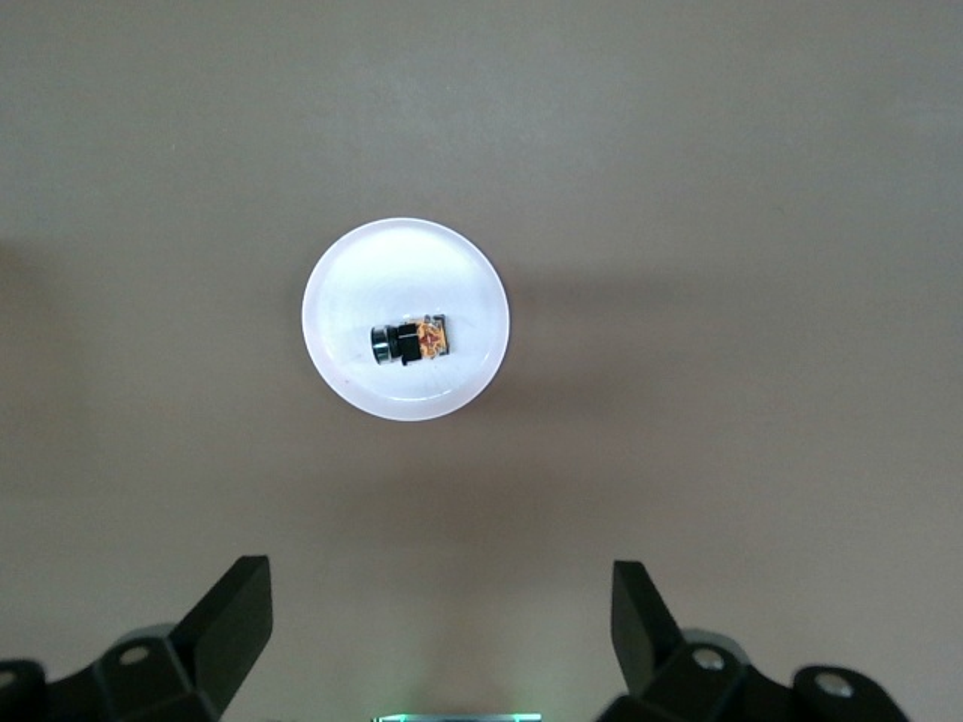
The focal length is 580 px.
Question: From fingertips to the plate at (393, 271), what's the distance? Tell me briefly.
Answer: Straight-line range from the fingertips to the plate at (393, 271): 39.0 cm.

